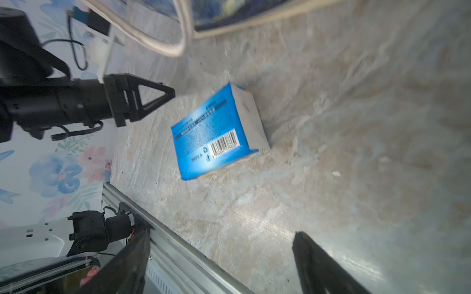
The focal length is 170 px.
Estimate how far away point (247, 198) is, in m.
0.269
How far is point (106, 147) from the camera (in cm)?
70.0
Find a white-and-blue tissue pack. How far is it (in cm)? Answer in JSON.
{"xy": [219, 135], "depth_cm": 23.0}
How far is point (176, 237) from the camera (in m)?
0.375
